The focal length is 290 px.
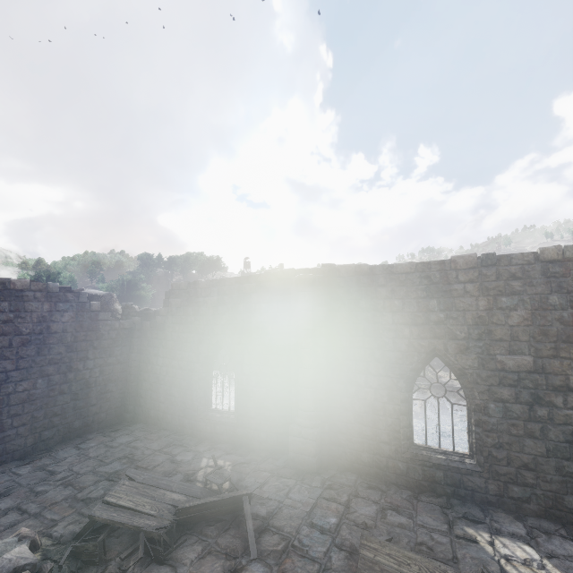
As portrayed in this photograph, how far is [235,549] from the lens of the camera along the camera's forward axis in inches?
251

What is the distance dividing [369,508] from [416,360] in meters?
4.27

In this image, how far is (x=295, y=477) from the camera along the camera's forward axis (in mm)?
9141

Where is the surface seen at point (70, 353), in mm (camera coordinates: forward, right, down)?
(12125, -9151, 2823)

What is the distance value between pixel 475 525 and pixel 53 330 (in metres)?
15.4

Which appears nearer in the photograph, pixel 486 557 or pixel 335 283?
pixel 486 557

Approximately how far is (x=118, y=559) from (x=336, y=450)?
21.2ft

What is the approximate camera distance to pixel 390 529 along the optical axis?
697 centimetres

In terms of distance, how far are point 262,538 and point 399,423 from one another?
4.95 m

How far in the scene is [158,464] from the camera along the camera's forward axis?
33.7ft

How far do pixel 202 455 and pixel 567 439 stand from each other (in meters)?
11.1

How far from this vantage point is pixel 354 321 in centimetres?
990

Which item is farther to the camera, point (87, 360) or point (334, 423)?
point (87, 360)

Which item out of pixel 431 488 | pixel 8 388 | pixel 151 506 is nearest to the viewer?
pixel 151 506

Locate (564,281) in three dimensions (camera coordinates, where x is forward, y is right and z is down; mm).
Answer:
(7520, 7296, -129)

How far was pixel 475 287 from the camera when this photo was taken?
8.37 m

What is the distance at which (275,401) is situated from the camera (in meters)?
11.0

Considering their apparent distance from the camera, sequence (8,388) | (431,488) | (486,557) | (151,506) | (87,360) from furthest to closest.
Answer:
1. (87,360)
2. (8,388)
3. (431,488)
4. (151,506)
5. (486,557)

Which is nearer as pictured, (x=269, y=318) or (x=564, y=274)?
(x=564, y=274)

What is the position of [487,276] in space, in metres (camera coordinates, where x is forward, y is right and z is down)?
(8.27, 5.80, -0.30)

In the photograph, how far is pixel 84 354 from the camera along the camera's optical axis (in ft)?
41.4

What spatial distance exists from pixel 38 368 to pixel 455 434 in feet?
99.4

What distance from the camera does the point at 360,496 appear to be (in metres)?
8.22
